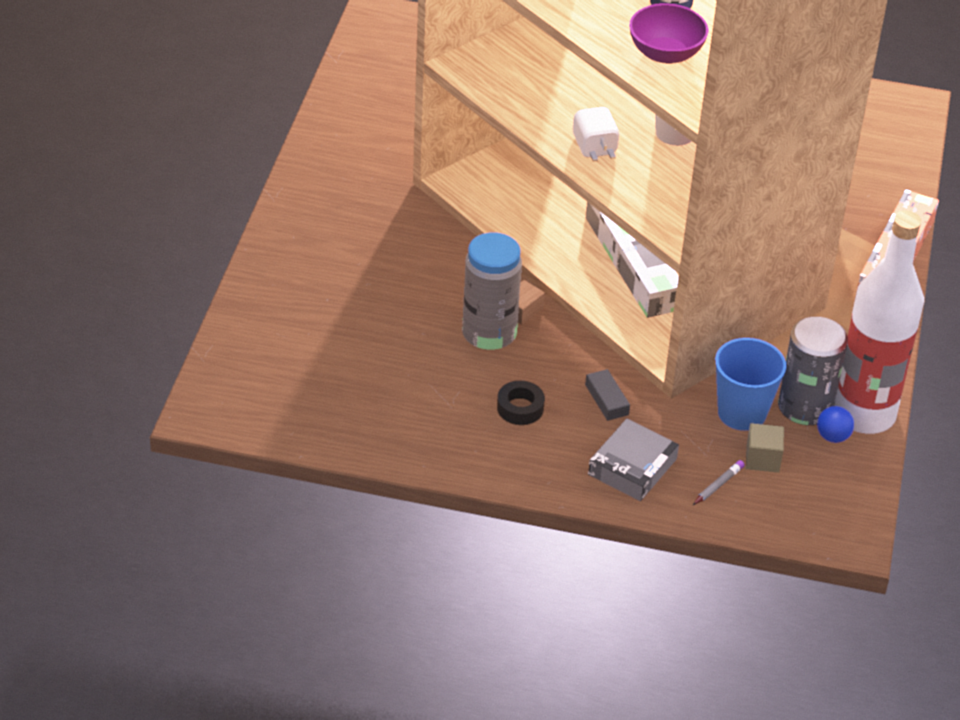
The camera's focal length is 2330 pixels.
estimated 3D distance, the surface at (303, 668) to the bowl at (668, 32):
1.1 m
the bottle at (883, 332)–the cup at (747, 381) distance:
0.2 m
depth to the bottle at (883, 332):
2.6 m
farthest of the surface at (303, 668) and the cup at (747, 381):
the surface at (303, 668)
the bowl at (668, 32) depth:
2.6 m
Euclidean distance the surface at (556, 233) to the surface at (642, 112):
0.2 m
